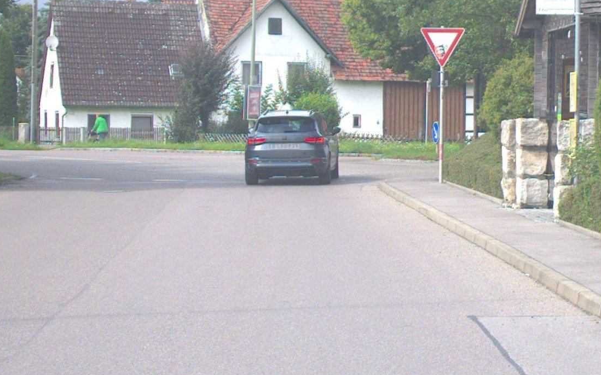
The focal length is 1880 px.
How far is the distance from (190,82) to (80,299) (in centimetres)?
6179

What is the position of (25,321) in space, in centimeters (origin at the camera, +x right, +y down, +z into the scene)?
(-203, 99, 1399)

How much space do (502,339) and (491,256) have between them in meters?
7.48

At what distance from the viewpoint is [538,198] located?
27.1 metres

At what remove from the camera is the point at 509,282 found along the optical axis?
17.1 m

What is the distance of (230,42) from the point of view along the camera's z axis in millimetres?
76855

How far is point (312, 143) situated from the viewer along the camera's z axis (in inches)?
1541

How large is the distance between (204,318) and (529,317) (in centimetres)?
246

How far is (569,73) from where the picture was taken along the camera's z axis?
27.3 m

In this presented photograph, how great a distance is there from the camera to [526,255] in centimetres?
1869

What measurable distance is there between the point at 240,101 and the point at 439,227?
1998 inches

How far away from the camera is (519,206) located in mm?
27860

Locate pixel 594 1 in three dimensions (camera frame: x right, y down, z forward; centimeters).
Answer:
(351, -221, 2222)

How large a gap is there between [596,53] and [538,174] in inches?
117

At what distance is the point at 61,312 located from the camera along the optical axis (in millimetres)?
14759

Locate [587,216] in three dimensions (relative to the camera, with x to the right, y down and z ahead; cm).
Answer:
(341, 35, 2223)

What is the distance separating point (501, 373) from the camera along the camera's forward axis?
11.1 m

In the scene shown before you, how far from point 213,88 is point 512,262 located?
56753 millimetres
